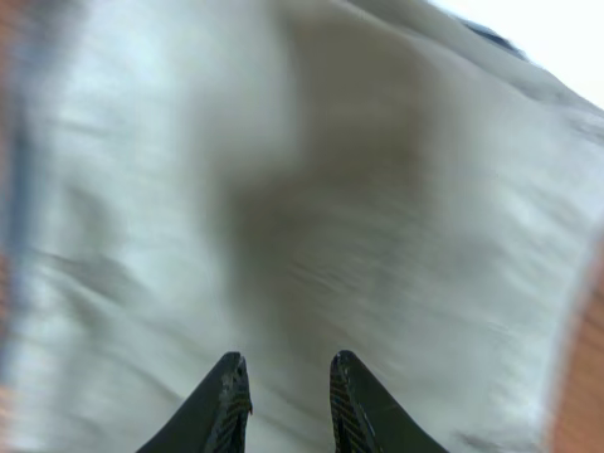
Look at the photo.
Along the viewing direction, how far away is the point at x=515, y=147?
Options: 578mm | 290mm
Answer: 290mm
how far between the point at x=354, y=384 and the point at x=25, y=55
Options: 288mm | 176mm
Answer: 288mm
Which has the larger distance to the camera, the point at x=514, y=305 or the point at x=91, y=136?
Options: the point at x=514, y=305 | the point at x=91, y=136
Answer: the point at x=514, y=305
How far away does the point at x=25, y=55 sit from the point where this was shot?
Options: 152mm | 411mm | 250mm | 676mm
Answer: 250mm
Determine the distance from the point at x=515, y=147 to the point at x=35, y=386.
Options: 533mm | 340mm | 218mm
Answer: 340mm
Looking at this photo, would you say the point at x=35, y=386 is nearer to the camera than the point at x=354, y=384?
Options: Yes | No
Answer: No
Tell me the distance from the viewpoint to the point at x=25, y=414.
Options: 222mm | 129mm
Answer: 222mm
